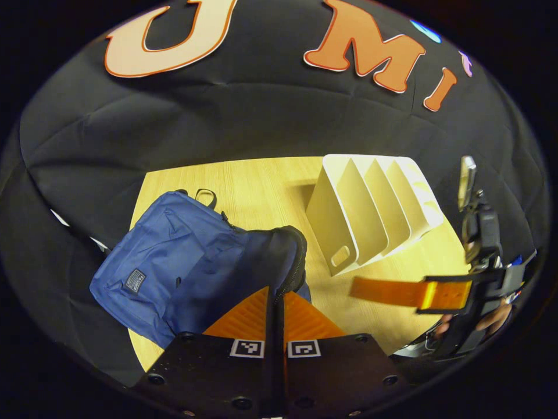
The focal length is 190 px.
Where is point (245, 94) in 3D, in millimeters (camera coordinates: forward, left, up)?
(357, 74, 309)

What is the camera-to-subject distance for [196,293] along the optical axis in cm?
25.8

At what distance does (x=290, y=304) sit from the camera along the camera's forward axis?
0.11 metres

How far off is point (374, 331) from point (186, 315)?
418 millimetres

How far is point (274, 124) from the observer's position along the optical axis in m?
0.47

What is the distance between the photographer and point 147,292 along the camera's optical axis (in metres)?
0.23

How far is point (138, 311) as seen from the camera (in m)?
0.19

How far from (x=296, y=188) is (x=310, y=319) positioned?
1.627 feet

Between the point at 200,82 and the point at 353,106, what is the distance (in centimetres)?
42.1

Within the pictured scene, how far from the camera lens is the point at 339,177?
445mm

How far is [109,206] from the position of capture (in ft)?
1.50

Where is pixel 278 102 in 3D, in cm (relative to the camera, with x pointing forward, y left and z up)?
(40.1, -0.3, 31.0)

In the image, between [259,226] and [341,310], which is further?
[259,226]

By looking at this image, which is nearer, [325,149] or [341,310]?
[341,310]

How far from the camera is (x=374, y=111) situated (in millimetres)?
471

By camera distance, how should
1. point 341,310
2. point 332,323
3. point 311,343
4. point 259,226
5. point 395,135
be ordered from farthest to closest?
point 395,135 > point 259,226 > point 341,310 > point 332,323 > point 311,343

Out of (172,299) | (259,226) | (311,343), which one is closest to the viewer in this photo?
(311,343)

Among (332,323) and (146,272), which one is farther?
(146,272)

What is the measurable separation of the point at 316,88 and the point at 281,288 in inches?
19.35

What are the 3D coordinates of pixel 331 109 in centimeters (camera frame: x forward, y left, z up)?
(44.9, -15.3, 32.6)

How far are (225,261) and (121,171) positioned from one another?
48.5cm

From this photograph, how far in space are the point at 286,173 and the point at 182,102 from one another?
0.40 metres

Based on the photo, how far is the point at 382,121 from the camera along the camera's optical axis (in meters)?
0.52
